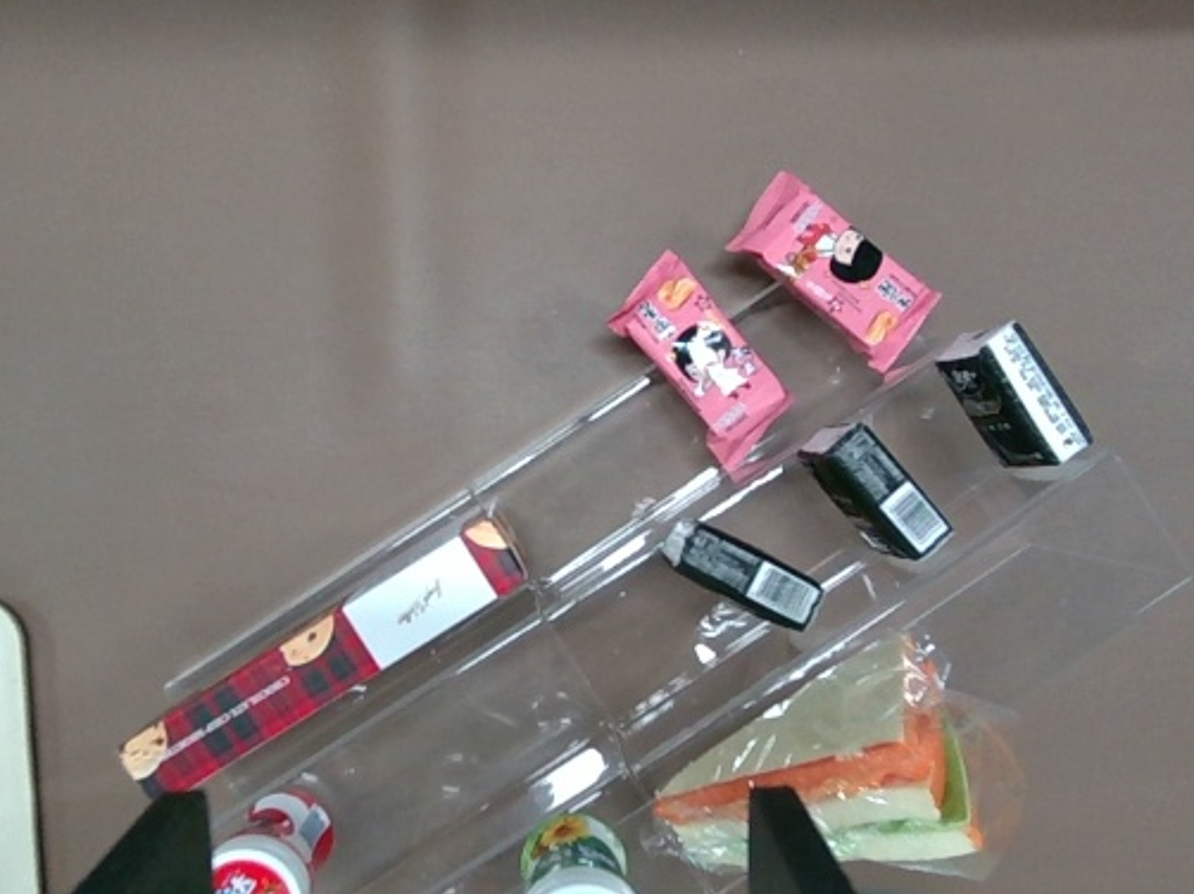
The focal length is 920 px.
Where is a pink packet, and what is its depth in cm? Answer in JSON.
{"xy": [797, 236], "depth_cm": 53.2}
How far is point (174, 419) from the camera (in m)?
0.596
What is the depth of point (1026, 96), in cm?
59.8
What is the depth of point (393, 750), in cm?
59.8
